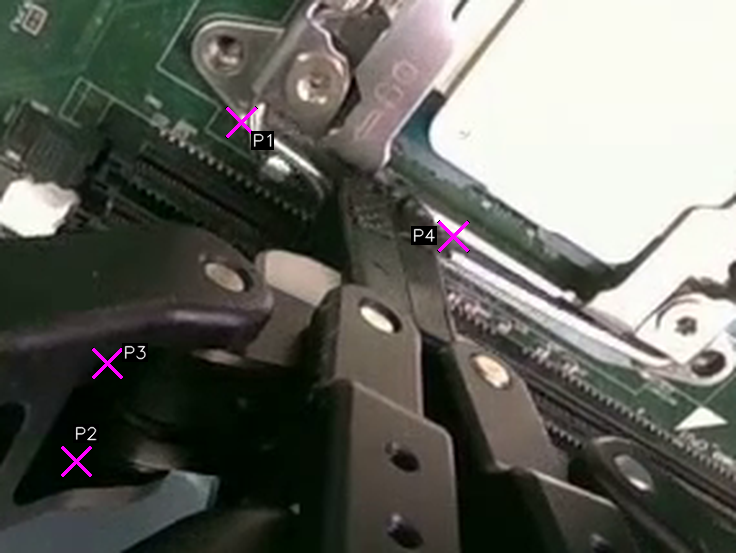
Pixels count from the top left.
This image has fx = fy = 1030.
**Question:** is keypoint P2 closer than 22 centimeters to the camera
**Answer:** yes

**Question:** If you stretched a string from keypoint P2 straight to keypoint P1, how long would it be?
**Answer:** Looks like 6.3 centimeters.

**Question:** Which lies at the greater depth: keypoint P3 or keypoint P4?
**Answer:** Keypoint P4, it's more distant.

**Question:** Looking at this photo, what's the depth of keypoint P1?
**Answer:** Its depth is about 14.9 centimeters.

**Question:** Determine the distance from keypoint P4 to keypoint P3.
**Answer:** Around 6.9 centimeters, point to point.

